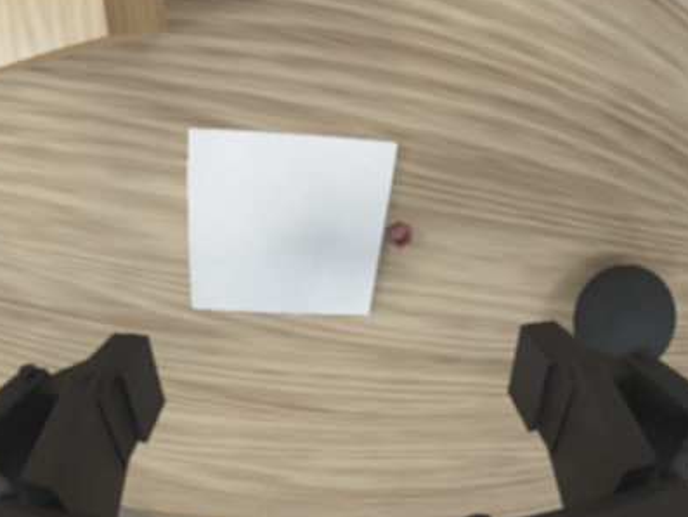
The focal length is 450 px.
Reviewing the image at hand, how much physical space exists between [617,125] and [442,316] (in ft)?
0.413

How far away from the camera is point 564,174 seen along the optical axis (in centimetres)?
18.7

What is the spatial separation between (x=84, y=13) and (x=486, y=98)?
0.476ft

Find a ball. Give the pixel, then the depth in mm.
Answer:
[626, 311], 177 mm

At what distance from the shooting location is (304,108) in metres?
0.159

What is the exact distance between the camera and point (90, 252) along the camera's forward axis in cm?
17.3

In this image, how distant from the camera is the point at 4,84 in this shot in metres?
0.133

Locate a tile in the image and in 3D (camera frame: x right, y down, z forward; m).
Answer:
(285, 219), at (-0.023, -0.015, 0.175)

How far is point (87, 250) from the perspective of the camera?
6.78 inches

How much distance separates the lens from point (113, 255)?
17.5cm

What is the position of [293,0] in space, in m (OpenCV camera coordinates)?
(-0.017, -0.090, 0.139)

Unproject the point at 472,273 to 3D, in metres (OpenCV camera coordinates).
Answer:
(0.060, 0.007, 0.205)

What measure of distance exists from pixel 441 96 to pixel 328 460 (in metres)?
0.214

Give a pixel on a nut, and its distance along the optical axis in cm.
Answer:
(402, 240), 18.9 cm

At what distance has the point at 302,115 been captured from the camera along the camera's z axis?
0.160 metres

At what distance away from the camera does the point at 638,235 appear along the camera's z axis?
212mm

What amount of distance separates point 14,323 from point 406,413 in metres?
0.217
